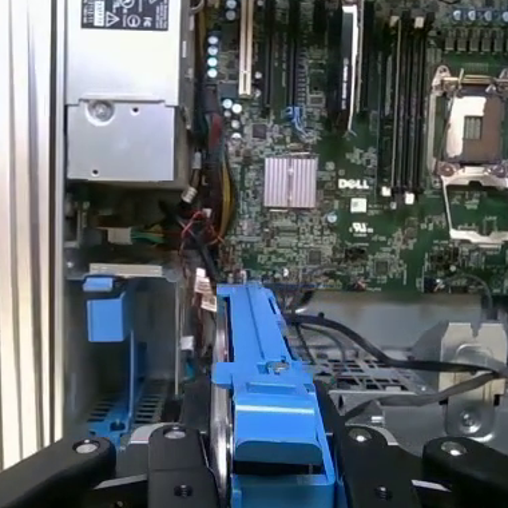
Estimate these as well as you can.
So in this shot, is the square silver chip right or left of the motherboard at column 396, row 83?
left
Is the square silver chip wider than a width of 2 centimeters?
yes
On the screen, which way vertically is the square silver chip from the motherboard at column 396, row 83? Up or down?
down
